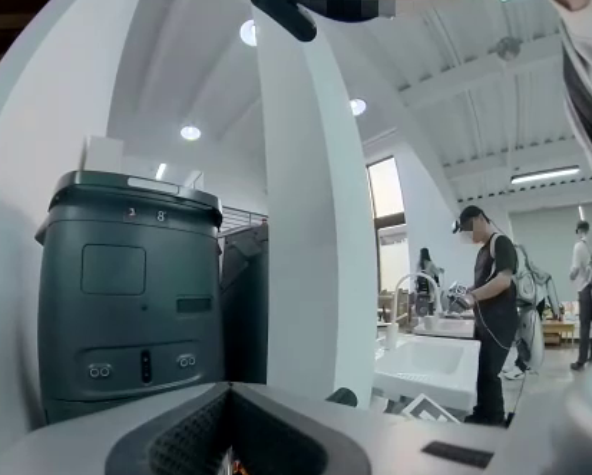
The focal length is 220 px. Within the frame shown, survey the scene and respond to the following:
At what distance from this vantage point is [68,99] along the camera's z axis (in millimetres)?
575

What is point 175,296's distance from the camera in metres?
0.487

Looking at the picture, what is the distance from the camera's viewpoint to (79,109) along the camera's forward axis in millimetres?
783

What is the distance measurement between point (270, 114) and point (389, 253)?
5.983 meters

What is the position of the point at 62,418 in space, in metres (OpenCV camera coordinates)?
(-0.521, 0.419, 0.198)

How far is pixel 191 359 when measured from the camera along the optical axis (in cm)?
47.9

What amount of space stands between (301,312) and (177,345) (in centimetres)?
34.1

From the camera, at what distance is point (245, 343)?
87.8 centimetres

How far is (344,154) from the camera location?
23.77 inches

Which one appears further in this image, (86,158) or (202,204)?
(86,158)

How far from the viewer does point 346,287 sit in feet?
1.607

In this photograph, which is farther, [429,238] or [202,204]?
[429,238]

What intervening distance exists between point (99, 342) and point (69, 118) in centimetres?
113.3

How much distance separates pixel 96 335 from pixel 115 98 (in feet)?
14.951

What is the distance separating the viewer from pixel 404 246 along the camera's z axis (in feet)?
18.769

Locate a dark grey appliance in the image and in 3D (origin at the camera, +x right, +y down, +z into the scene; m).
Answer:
(131, 297), at (-0.383, 0.134, 0.397)

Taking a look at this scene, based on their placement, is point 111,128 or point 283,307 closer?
point 283,307

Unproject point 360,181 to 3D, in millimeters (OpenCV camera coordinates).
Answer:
(183, -157, 633)
